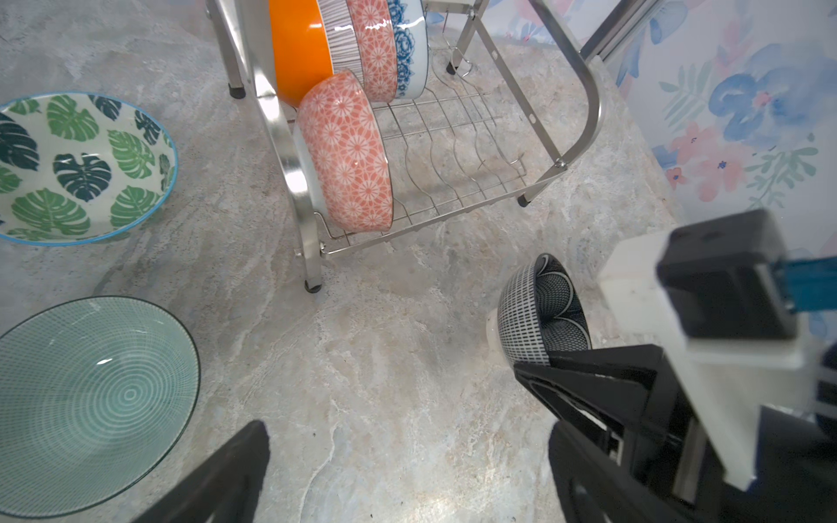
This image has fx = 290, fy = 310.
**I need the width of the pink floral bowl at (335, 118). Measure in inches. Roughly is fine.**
The pink floral bowl at (335, 118): about 2 in.

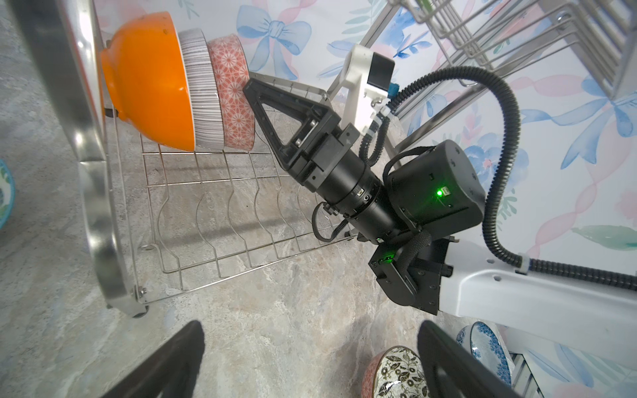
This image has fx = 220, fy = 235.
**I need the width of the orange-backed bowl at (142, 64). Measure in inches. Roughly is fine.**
The orange-backed bowl at (142, 64): about 3 in.

